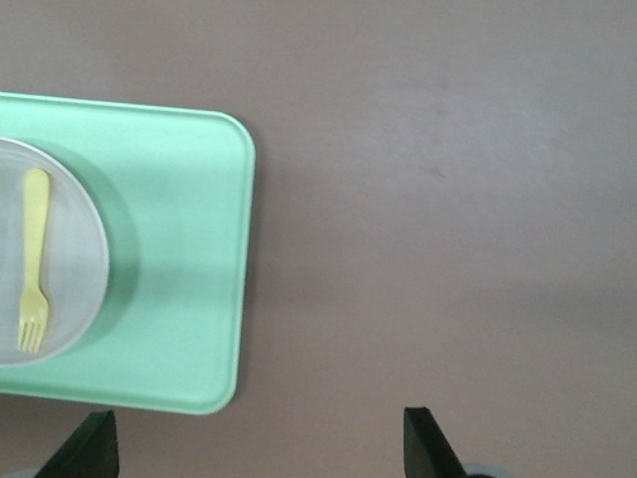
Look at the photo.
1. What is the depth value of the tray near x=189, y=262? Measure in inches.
16.5in.
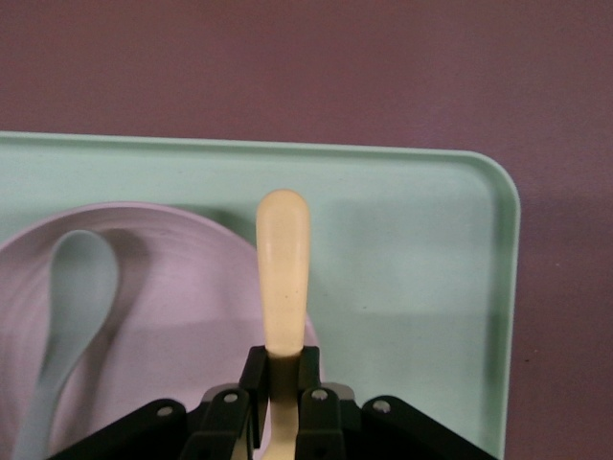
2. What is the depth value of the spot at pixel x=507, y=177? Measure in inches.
8.2in.
